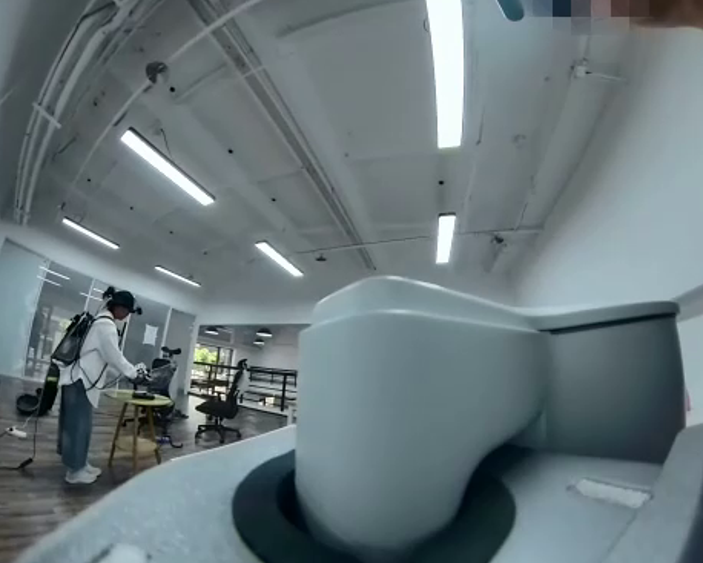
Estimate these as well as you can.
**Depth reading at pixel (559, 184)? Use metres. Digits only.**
1.89

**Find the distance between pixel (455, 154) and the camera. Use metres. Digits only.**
2.20

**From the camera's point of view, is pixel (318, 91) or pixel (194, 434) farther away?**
pixel (194, 434)

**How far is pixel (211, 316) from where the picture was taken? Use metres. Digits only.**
5.92

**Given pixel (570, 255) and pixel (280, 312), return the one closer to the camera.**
pixel (570, 255)

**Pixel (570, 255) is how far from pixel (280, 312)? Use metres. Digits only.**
5.32

